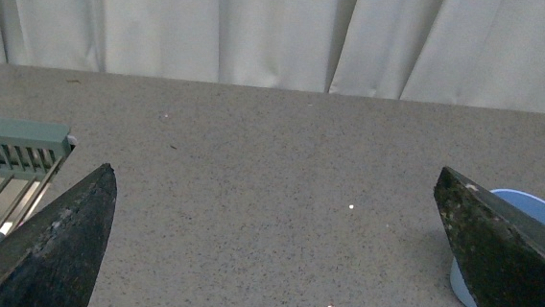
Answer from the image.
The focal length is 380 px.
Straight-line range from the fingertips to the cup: 35.8 centimetres.
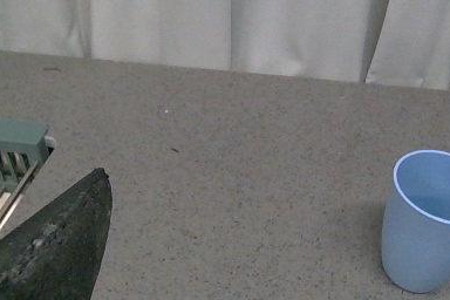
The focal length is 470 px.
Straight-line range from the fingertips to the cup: 34.3 centimetres.
